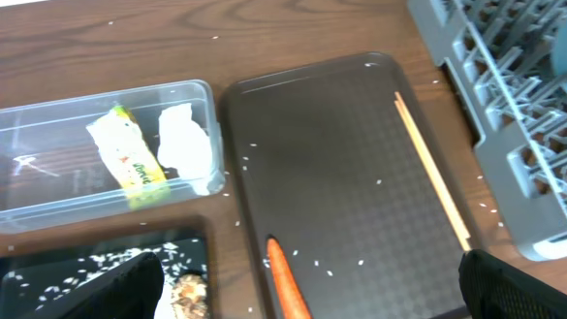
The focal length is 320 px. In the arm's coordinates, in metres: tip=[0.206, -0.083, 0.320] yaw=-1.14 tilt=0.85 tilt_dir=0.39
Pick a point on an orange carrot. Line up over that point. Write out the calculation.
Orange carrot: pixel (300, 316)
Where the gripper would land: (297, 282)
Gap right in the picture ≈ 0.005 m
Gap up in the picture ≈ -0.039 m
Picture right, in the arm's axes = (cos(yaw), sin(yaw)) = (cos(-1.14), sin(-1.14)) = (0.418, -0.909)
Picture up, in the arm's axes = (-sin(yaw), cos(yaw)) = (0.909, 0.418)
Move = gap right × picture right + gap up × picture up = 0.005 × (0.418, -0.909) + (-0.039) × (0.909, 0.418) = (-0.033, -0.021) m
Goal = tip + move = (0.206, -0.083) + (-0.033, -0.021) = (0.173, -0.104) m
Length of the move = √((-0.033)² + (-0.021)²) = 0.039 m
Lined up to begin with (within 0.02 m)? 0.039 ≥ 0.02, so no
